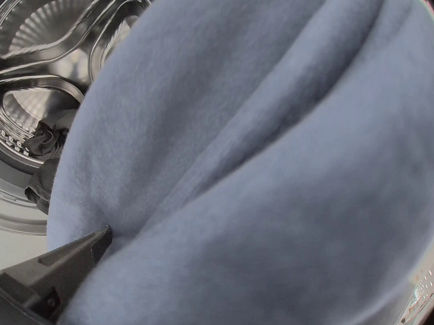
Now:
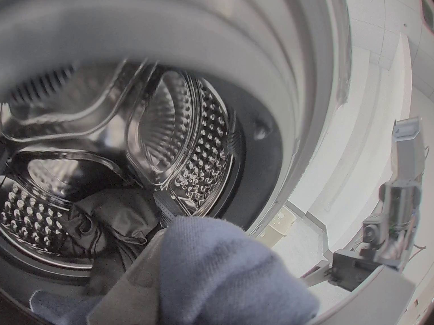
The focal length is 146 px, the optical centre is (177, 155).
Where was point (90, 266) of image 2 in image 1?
[43, 160]
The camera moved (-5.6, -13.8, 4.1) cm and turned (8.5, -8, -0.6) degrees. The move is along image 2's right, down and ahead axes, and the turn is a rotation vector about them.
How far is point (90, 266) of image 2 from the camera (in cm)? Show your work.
In image 1: (43, 160)
Lens distortion: too large to triangulate
Depth by eye ≈ 17.4 cm
